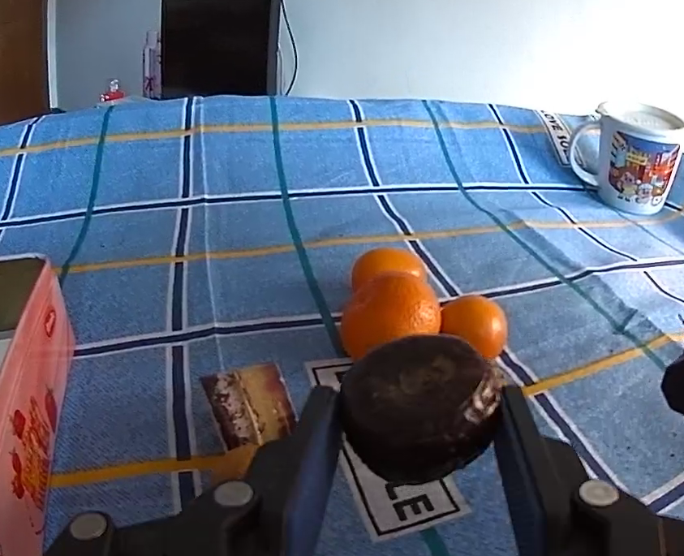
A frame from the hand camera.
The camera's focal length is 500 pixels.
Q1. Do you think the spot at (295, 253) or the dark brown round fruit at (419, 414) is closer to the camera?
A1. The dark brown round fruit at (419, 414).

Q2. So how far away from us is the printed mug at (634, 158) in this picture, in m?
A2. 0.397 m, roughly.

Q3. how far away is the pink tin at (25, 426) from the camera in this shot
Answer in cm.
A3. About 14.7 cm.

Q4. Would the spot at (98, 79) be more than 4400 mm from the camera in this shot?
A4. no

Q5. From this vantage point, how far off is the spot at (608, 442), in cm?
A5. It's roughly 18.3 cm from the lens.

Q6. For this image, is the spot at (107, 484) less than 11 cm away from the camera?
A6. no

